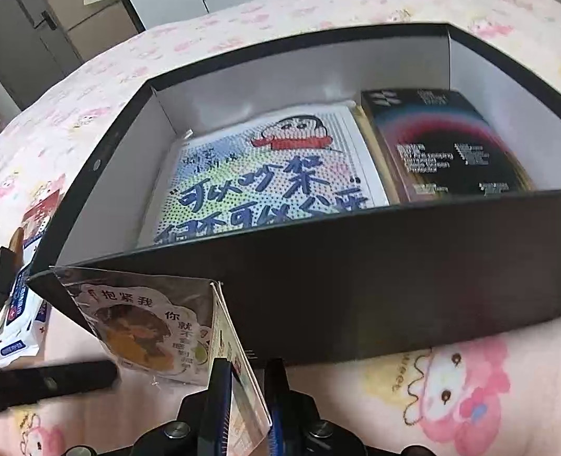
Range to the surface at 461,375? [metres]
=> 0.138 m
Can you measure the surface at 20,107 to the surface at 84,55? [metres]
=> 1.106 m
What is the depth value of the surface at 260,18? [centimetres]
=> 70.4 cm
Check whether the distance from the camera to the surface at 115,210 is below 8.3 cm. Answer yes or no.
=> no
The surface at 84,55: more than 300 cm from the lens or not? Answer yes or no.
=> no
